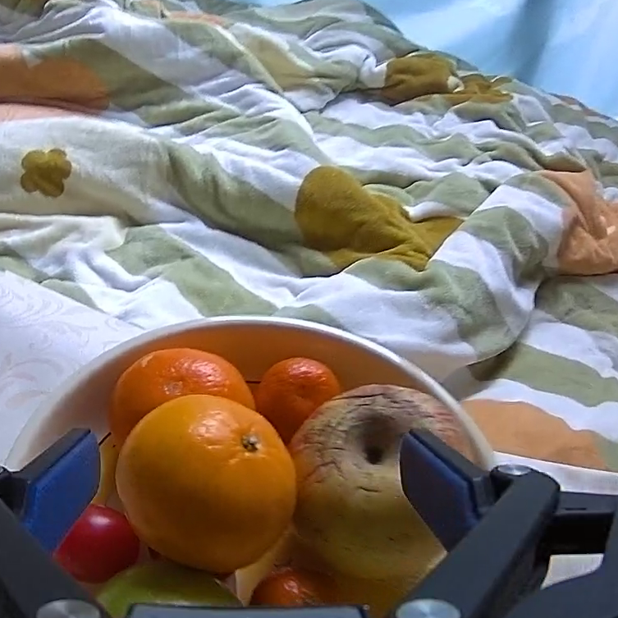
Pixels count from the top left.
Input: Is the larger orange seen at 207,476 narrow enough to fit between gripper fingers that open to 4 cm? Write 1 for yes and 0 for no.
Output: 0
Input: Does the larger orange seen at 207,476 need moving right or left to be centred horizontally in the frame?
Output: right
